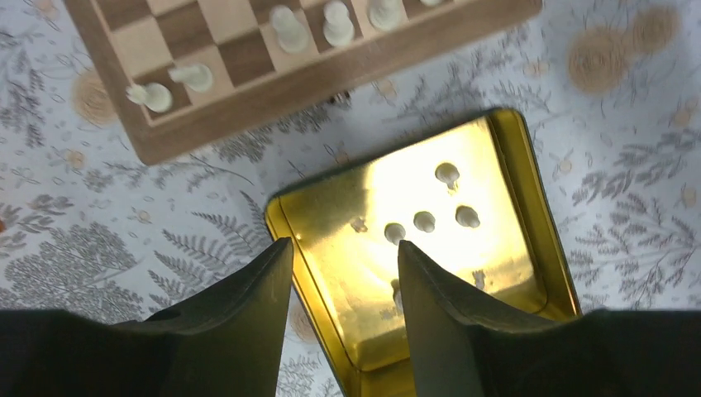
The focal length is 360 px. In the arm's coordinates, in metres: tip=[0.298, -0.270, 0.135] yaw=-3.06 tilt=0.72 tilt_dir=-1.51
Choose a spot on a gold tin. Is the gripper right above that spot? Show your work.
Gold tin: at (331, 212)
Going straight down, the gripper lands at: (346, 201)
Error right in the picture ≈ -0.012 m
Error up in the picture ≈ -0.009 m
Picture right, in the arm's axes = (cos(yaw), sin(yaw)) = (cos(-3.06), sin(-3.06)) = (-0.997, -0.082)
Picture up, in the arm's axes = (-sin(yaw), cos(yaw)) = (0.082, -0.997)
Move = error right · picture right + error up · picture up = -0.012 · (-0.997, -0.082) + (-0.009) · (0.082, -0.997) = (0.011, 0.010) m
Target = tip + move = (0.298, -0.270) + (0.011, 0.010) = (0.309, -0.260) m
Distance to move = √(0.011² + 0.010²) = 0.015 m
Lined up (within 0.02 m)? 0.015 < 0.02, so yes
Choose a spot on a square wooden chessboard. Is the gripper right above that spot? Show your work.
Square wooden chessboard: at (147, 36)
Going straight down, the gripper lands at: (346, 201)
Error right in the picture ≈ -0.130 m
Error up in the picture ≈ 0.113 m
Picture right, in the arm's axes = (cos(yaw), sin(yaw)) = (cos(-3.06), sin(-3.06)) = (-0.997, -0.082)
Picture up, in the arm's axes = (-sin(yaw), cos(yaw)) = (0.082, -0.997)
Move = error right · picture right + error up · picture up = -0.130 · (-0.997, -0.082) + 0.113 · (0.082, -0.997) = (0.139, -0.102) m
Target = tip + move = (0.298, -0.270) + (0.139, -0.102) = (0.437, -0.372) m
Distance to move = √(0.139² + (-0.102)²) = 0.172 m
Lined up (within 0.02 m)? 0.172 ≥ 0.02, so no
